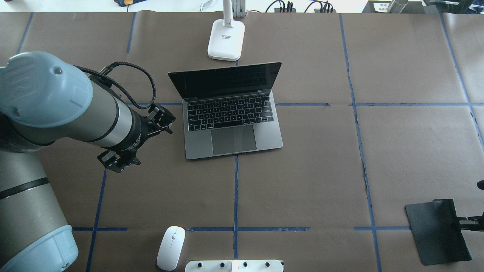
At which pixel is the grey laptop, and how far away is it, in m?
(206, 95), 0.895 m
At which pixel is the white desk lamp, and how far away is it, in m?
(225, 41), 0.966 m
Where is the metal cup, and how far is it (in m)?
(397, 6), 1.075 m
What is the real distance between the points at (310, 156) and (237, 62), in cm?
42.3
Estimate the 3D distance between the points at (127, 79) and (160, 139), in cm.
26.3
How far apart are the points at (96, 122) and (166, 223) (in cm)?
51.5
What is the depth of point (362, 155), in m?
0.835
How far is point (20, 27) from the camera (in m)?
1.000
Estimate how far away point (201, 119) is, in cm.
86.2
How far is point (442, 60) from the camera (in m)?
0.976
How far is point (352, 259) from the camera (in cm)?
73.1
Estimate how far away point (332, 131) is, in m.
0.866
